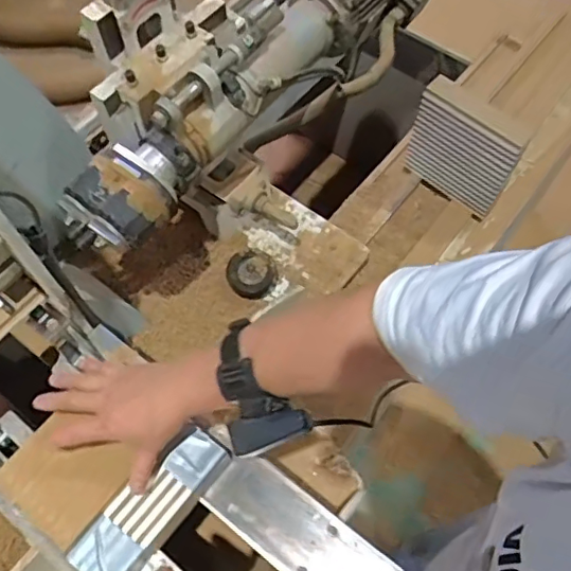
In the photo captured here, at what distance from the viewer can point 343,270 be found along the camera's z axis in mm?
946

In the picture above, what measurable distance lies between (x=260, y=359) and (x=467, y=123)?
0.611m

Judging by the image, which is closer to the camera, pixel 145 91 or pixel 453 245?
pixel 145 91

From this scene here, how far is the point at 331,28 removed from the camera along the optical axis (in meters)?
0.851

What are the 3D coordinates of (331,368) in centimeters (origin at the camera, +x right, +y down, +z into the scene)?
(3.5, 6.4, 45.0)

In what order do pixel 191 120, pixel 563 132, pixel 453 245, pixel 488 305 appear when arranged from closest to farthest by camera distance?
pixel 488 305 < pixel 191 120 < pixel 453 245 < pixel 563 132

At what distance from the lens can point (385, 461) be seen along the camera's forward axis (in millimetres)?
1310

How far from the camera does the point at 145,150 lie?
2.426 ft

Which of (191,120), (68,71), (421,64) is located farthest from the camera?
(68,71)

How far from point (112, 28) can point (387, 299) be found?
1.768ft

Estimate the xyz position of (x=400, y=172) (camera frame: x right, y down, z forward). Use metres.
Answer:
(0.209, -0.203, 1.076)

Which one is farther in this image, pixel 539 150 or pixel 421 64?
pixel 421 64

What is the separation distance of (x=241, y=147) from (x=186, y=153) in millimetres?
209

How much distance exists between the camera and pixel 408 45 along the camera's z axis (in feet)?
4.278

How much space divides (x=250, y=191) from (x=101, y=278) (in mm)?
267

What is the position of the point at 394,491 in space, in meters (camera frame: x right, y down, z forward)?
(0.248, 0.466, 1.311)

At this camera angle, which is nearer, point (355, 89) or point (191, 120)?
point (191, 120)

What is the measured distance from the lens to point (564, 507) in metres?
0.252

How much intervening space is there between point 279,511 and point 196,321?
0.363 metres

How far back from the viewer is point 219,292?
0.920 metres

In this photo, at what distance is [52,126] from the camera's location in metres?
0.798

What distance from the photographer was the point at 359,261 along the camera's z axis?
96.5cm

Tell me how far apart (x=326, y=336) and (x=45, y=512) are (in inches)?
14.05
